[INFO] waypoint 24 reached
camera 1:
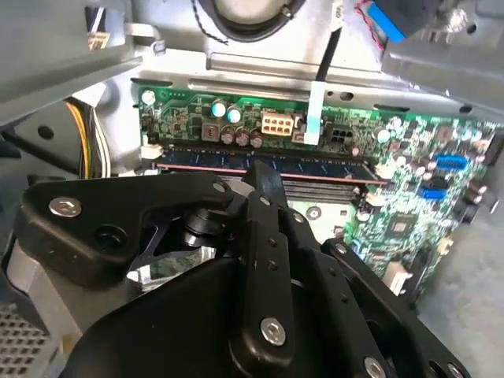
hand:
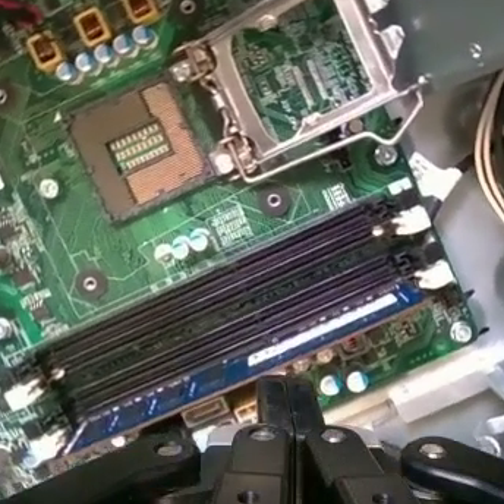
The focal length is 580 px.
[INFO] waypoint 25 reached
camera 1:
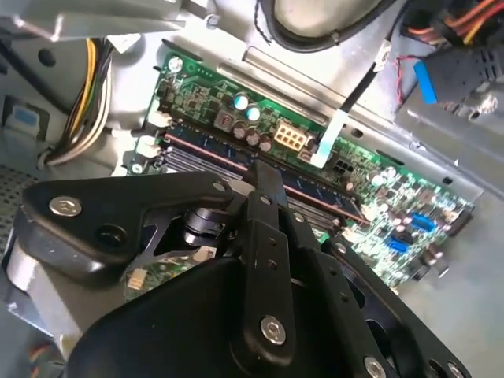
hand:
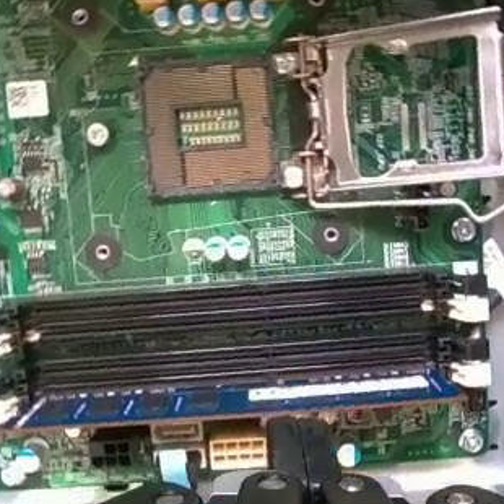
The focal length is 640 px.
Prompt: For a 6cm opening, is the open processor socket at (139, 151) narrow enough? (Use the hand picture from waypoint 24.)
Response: Yes.

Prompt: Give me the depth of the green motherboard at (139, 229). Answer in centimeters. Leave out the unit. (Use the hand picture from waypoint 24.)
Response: 21.2

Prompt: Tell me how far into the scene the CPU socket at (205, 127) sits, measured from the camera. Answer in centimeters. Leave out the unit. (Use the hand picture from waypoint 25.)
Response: 20.5

